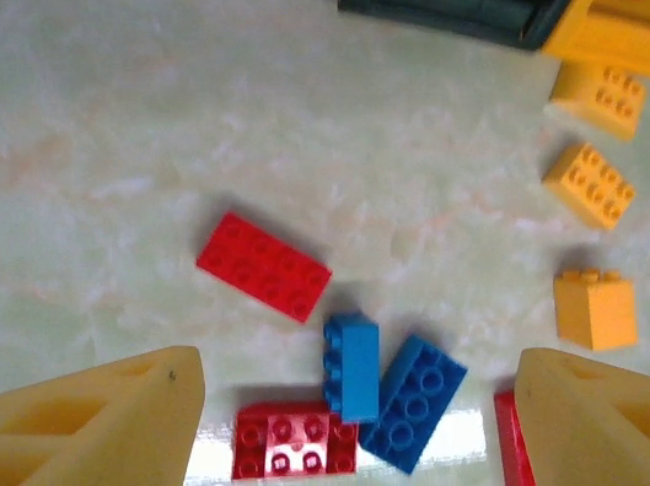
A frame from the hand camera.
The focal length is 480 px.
Question: In the gripper frame, what is the left/right and up/down move toward the black container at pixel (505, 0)?
Options: right: 3.0 inches / down: 1.4 inches | left: 3.0 inches / up: 1.4 inches | left: 3.0 inches / down: 1.4 inches | right: 3.0 inches / up: 1.4 inches
Answer: right: 3.0 inches / up: 1.4 inches

Question: The red lego at pixel (243, 255) — left of the gripper or not?
Options: No | Yes
Answer: Yes

Question: How far is the red lego at pixel (243, 255) beyond where the jaws currently end, along the gripper axis?
Options: 1.1 inches | 2.4 inches | 4.9 inches | 0.6 inches
Answer: 4.9 inches

